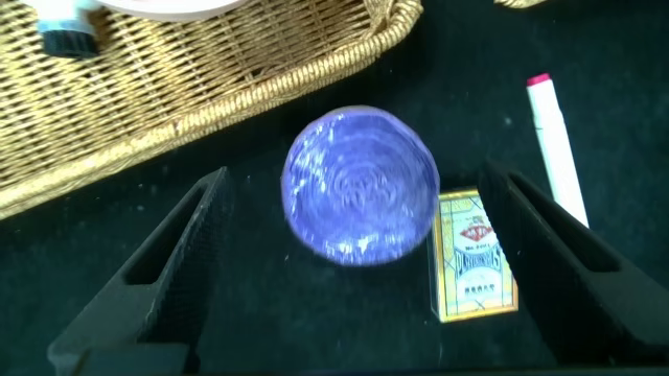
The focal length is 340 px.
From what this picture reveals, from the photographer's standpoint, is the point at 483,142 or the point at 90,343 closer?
the point at 90,343

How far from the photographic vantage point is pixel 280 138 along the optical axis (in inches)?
9.31

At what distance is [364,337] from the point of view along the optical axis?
0.263m

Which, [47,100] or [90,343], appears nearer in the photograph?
[90,343]

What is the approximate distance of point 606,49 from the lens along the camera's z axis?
0.245 metres

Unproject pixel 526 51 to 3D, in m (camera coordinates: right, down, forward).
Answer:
(0.142, -0.097, 0.240)

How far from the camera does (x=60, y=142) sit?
21.8cm

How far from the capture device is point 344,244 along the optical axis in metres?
0.132

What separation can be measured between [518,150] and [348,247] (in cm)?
18.6

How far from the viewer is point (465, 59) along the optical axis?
0.238 m

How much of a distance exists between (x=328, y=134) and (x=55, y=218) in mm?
220

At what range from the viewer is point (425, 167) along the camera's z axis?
134mm

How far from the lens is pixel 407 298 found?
26.1cm

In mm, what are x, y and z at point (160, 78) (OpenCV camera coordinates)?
(-109, -70, 218)

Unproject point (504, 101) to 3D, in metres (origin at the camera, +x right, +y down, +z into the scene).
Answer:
(0.128, -0.062, 0.244)

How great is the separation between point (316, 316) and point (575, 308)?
206mm

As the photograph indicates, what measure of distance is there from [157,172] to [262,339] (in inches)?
5.74

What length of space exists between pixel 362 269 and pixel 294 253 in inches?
2.08

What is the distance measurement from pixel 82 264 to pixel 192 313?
0.683ft

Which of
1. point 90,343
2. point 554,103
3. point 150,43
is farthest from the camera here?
point 554,103

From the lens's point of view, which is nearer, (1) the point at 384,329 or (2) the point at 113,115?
(2) the point at 113,115

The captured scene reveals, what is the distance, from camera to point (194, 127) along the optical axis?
0.167 metres

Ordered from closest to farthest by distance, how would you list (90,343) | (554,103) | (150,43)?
(90,343), (150,43), (554,103)
